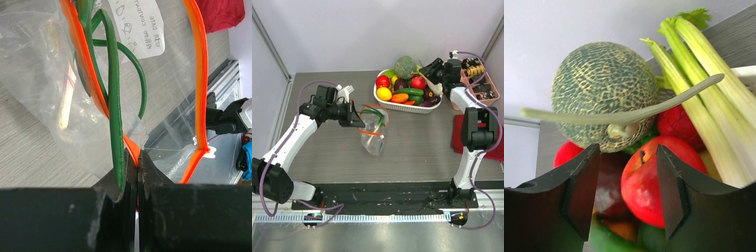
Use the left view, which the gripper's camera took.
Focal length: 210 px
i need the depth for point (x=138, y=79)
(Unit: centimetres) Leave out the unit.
41.9
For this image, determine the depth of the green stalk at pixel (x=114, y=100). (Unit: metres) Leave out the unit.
0.108
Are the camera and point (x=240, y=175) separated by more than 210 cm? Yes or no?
No
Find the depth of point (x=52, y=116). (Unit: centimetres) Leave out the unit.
31.7
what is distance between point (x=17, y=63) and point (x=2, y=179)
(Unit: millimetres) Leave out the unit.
157
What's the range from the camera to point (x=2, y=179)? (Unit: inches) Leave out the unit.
11.4
